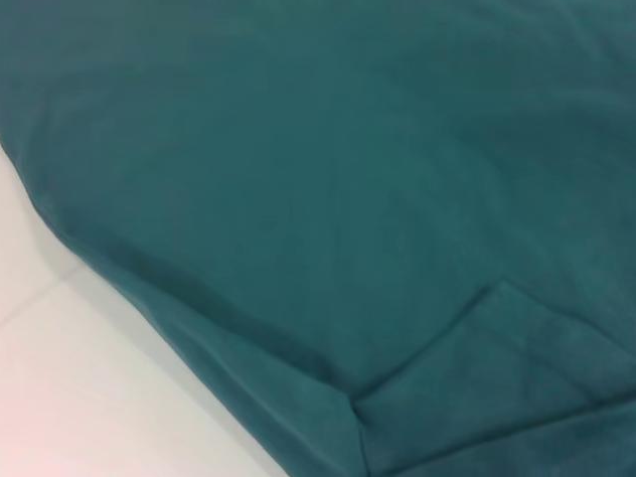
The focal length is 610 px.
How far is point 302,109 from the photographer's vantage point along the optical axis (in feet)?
1.029

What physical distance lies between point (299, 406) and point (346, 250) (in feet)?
0.231

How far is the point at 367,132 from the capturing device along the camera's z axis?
0.979ft

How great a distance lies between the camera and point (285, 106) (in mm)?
317

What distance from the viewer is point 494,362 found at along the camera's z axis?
0.233m

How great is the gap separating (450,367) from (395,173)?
0.094 meters

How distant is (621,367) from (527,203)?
75 mm

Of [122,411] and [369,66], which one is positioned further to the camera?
[369,66]

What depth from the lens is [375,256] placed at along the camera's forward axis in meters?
0.265

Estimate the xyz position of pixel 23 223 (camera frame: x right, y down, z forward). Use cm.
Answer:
(-15.1, -0.7, 31.7)

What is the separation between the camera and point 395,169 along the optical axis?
0.934 ft

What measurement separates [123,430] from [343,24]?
23.2 cm

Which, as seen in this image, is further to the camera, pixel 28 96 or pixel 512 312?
pixel 28 96

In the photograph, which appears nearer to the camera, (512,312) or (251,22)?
(512,312)

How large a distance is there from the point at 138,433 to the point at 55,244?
11.2 centimetres

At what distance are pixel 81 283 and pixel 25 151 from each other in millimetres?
97

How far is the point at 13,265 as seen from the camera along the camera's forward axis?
0.999 ft

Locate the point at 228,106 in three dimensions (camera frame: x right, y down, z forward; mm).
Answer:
(-47, -70, 324)

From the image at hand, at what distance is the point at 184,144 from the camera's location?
12.50 inches

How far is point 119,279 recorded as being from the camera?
0.935ft

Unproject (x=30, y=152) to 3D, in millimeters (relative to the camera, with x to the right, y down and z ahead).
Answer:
(-157, -47, 338)
